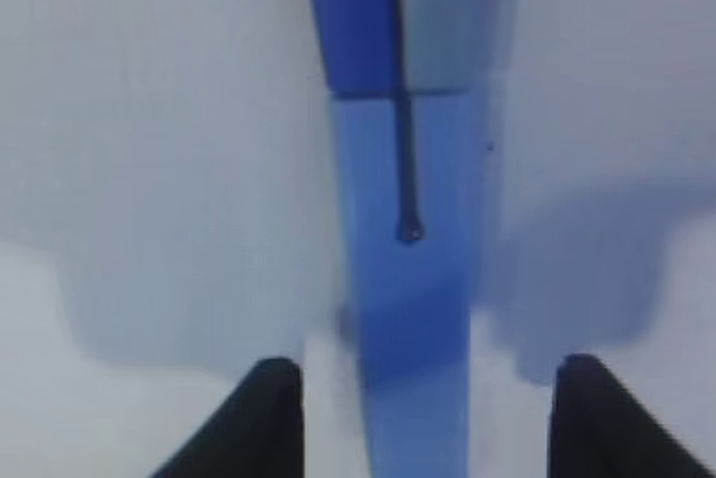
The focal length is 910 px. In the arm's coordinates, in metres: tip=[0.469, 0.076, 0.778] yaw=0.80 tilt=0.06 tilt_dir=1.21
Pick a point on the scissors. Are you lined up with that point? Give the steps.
Scissors: pixel (402, 136)
Spot straight below the gripper: (426, 389)
Gap right in the picture ≈ -0.004 m
Gap up in the picture ≈ 0.037 m
Picture right, in the arm's axes = (cos(yaw), sin(yaw)) = (cos(0.80), sin(0.80)) = (0.697, 0.717)
Picture up, in the arm's axes = (-sin(yaw), cos(yaw)) = (-0.717, 0.697)
Move = gap right * picture right + gap up * picture up = -0.004 * (0.697, 0.717) + 0.037 * (-0.717, 0.697) = (-0.029, 0.023) m
New position = tip + move = (0.469, 0.076) + (-0.029, 0.023) = (0.440, 0.099) m
Distance to move = sqrt((-0.029)^2 + 0.023^2) = 0.037 m
Lined up (within 0.02 m)? 0.037 >= 0.02, so no
